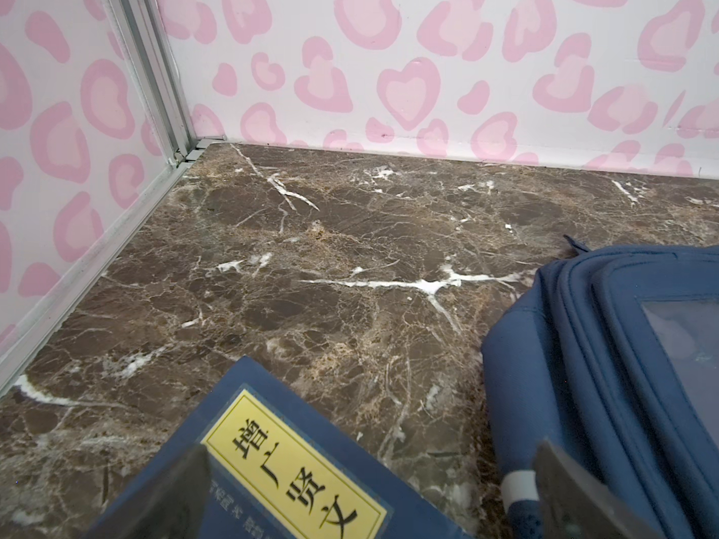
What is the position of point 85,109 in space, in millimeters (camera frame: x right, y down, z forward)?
(-266, -146, 339)

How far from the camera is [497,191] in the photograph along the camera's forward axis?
0.362 metres

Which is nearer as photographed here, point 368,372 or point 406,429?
point 406,429

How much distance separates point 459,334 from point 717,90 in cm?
42.1

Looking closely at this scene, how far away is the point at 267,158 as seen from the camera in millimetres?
401

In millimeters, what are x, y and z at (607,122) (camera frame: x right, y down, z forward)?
(300, -166, 400)

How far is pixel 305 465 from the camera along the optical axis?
0.169m

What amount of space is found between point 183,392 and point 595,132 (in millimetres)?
499

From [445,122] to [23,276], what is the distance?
44.7 centimetres

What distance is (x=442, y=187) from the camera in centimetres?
36.6

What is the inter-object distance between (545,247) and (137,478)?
32.8 cm

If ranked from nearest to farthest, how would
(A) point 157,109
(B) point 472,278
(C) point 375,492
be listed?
(C) point 375,492 → (B) point 472,278 → (A) point 157,109

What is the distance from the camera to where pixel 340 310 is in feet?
0.826

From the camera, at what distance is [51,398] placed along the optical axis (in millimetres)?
206

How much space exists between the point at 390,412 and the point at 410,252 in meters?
0.134

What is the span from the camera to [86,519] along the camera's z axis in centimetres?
16.6

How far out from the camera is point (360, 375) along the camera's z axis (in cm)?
21.7

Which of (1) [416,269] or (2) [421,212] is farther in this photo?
(2) [421,212]

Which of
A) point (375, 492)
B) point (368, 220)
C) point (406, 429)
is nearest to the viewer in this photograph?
point (375, 492)

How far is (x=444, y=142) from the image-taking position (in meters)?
0.436

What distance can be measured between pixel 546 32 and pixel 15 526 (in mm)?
532

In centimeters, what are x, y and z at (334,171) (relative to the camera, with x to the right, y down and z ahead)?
(-2.7, -10.3, 38.4)

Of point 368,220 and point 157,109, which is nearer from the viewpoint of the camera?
point 368,220
